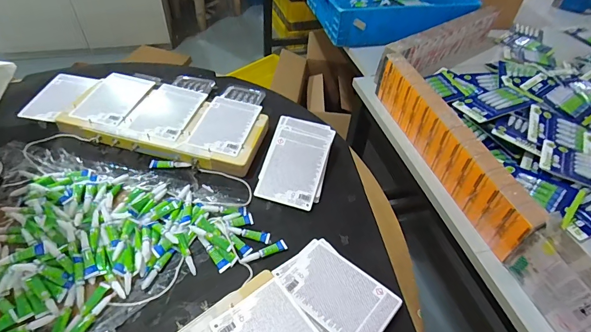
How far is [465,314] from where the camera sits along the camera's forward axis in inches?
52.92

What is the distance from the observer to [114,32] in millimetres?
2324

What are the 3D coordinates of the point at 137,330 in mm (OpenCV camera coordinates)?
(-230, 240, 521)

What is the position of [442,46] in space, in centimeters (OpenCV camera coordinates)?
(42.8, -34.8, 102.7)

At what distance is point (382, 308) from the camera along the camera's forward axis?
0.55 m

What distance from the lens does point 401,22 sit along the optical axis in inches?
44.72

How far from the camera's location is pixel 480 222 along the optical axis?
26.12 inches

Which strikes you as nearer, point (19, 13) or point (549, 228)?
point (549, 228)

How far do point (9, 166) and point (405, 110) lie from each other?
842mm

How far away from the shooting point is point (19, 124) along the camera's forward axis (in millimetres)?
778

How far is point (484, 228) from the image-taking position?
65.9 centimetres

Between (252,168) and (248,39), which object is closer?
(252,168)

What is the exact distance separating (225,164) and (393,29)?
769mm

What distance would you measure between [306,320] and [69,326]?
13.15 inches

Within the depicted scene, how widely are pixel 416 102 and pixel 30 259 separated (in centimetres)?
77.1

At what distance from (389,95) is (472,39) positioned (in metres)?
0.47

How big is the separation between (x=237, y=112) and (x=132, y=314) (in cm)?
44.9

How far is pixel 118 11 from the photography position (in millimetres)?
2239

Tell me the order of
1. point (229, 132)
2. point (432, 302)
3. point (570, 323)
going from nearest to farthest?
point (570, 323), point (229, 132), point (432, 302)

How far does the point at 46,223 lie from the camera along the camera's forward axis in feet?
1.90

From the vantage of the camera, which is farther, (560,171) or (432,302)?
(432,302)

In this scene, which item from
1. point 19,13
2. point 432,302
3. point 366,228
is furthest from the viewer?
point 19,13

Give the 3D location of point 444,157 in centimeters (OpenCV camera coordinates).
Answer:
(30.5, -1.7, 72.6)
